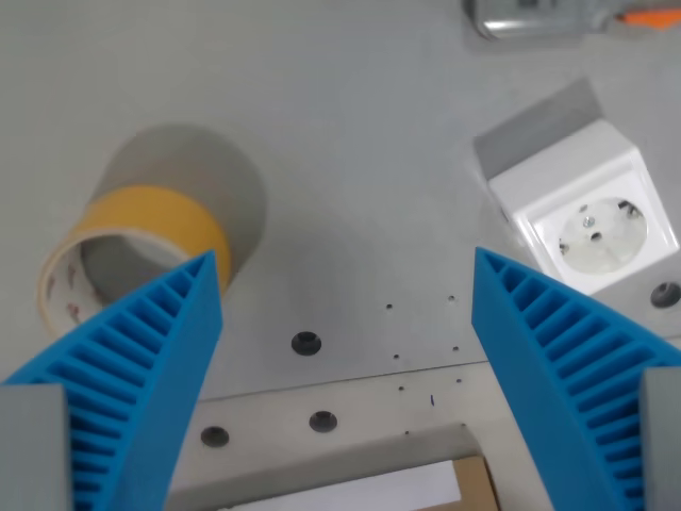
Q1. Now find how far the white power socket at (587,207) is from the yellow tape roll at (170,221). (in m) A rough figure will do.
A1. ~0.20 m

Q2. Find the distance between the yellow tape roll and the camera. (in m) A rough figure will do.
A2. ~0.31 m

